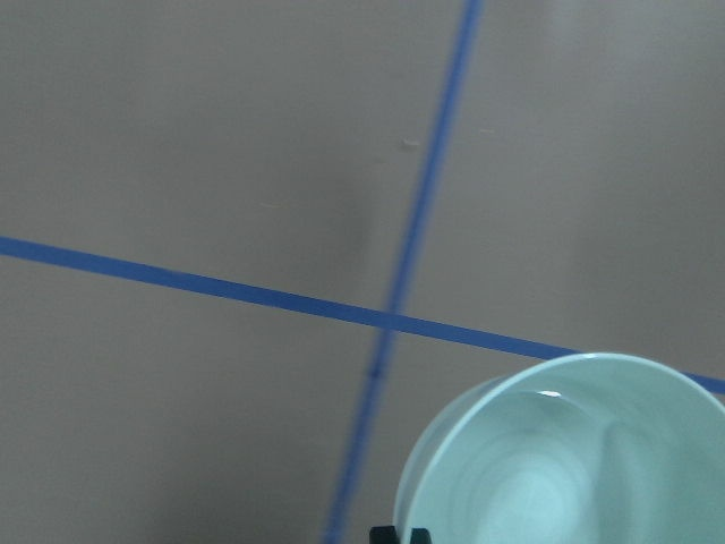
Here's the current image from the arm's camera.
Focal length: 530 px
Given the spot at 581,492 and the spot at 15,358, return the one farther from the camera. That's the spot at 15,358.
Verify: the spot at 194,85 has smaller depth from the camera than the spot at 482,374. Yes
Determine whether the spot at 54,185 or the spot at 685,59 is closer to the camera. I'd say the spot at 54,185.
